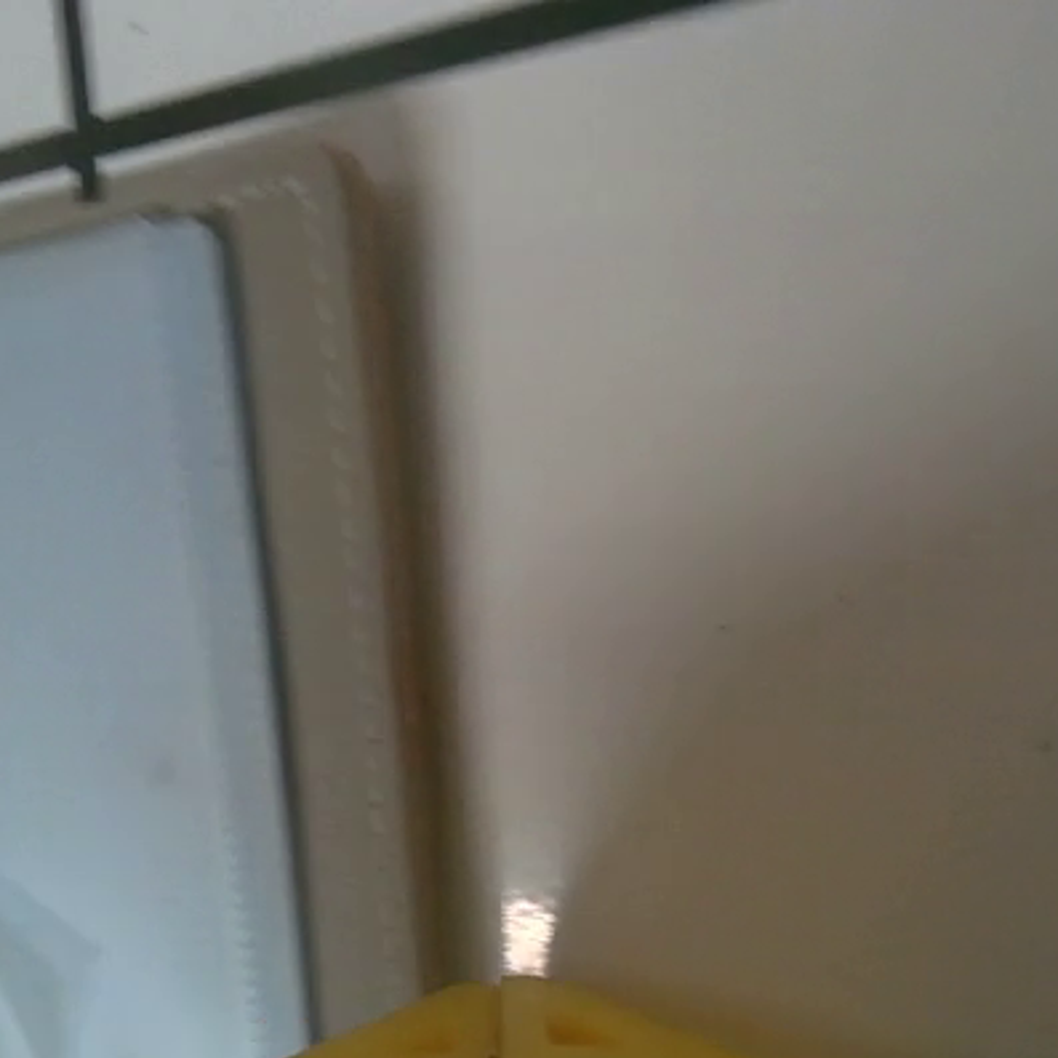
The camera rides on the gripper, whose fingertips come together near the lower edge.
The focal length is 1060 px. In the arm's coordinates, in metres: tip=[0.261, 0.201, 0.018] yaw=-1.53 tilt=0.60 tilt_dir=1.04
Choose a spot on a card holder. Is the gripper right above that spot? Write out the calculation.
Card holder: pixel (57, 614)
Going straight down, the gripper lands at: (534, 1010)
Gap right in the image ≈ -0.050 m
Gap up in the image ≈ 0.037 m
Image right, in the arm's axes = (cos(yaw), sin(yaw)) = (cos(-1.53), sin(-1.53)) = (0.041, -0.999)
Image up, in the arm's axes = (-sin(yaw), cos(yaw)) = (0.999, 0.041)
Move = gap right × image right + gap up × image up = -0.050 × (0.041, -0.999) + 0.037 × (0.999, 0.041) = (0.035, 0.051) m
Target = tip + move = (0.261, 0.201) + (0.035, 0.051) = (0.296, 0.252) m
Length of the move = √(0.035² + 0.051²) = 0.062 m
Lined up (within 0.02 m)? 0.062 ≥ 0.02, so no
